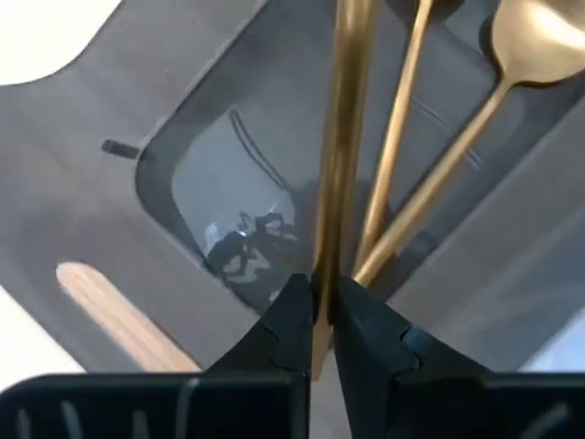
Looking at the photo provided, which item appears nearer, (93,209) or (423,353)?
(423,353)

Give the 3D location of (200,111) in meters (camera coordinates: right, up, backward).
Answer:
(-0.040, 0.046, -0.170)

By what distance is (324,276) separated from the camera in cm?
10.4

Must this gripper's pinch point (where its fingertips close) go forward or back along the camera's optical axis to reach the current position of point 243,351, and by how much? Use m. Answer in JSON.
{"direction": "back", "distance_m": 0.045}

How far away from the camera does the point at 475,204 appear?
0.155 m

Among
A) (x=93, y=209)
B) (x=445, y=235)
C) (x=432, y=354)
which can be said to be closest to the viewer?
(x=432, y=354)

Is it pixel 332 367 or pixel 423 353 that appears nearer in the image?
pixel 423 353

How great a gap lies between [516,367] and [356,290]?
0.104m

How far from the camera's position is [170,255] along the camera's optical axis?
174mm

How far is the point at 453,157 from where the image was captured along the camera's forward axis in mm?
153

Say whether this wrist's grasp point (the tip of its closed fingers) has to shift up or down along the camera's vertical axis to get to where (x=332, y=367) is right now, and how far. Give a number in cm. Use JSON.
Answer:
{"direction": "down", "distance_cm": 4.2}

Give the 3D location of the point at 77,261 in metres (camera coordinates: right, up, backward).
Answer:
(-0.098, -0.019, -0.179)

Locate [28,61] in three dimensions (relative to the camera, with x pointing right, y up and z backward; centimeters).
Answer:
(-12.1, 7.3, -18.0)

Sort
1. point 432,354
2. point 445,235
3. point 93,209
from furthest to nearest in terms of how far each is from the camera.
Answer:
1. point 93,209
2. point 445,235
3. point 432,354

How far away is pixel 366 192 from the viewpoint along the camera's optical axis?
0.517ft

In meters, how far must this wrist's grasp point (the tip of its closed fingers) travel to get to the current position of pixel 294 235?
0.059

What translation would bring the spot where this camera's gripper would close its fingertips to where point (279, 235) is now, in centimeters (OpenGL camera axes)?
(-1.5, 1.2, -5.8)

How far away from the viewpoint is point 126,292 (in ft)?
0.580

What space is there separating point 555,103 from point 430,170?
0.170ft

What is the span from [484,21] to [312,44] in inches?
2.64

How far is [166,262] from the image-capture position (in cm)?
17.4

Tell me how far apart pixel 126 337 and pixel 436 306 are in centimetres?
13.6

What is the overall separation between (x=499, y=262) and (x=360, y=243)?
2.17 inches

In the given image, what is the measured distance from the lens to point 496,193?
0.504 feet

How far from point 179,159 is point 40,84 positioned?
76 millimetres

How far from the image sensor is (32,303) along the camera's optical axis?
0.183 metres
